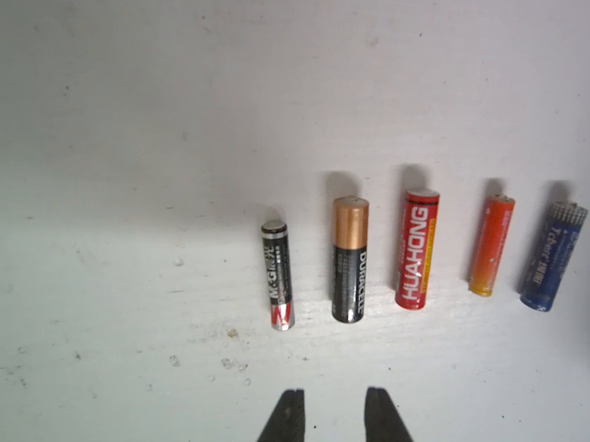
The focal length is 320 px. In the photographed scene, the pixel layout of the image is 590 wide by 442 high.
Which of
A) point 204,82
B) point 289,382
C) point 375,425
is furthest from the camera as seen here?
point 289,382

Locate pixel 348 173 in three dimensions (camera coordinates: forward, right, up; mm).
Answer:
(124, 22, 18)

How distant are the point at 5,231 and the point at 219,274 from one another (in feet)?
0.24

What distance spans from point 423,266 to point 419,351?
0.176 feet

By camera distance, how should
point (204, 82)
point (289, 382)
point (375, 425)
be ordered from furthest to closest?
point (289, 382) → point (204, 82) → point (375, 425)

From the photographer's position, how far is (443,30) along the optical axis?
0.11 meters

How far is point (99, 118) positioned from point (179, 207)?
1.42 inches

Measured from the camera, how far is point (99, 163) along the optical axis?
121mm

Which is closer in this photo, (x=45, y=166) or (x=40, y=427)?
(x=45, y=166)

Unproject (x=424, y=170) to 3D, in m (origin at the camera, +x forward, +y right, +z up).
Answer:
(0.125, 0.053, 0.019)

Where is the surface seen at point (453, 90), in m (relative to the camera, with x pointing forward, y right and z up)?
(0.115, 0.061, 0.047)

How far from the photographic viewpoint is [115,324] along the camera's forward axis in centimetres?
14.0

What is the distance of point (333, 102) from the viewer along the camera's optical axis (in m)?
0.12

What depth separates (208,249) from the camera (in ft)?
0.43

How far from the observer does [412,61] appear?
0.369 ft

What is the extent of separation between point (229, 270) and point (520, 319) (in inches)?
5.71

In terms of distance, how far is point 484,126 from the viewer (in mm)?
120

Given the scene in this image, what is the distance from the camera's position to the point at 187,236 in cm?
13.0

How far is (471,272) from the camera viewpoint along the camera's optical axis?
0.14m

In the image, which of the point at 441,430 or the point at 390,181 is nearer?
the point at 390,181

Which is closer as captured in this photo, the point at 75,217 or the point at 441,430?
the point at 75,217

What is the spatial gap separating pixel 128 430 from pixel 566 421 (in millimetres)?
245

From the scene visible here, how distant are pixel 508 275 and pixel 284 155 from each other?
0.12m
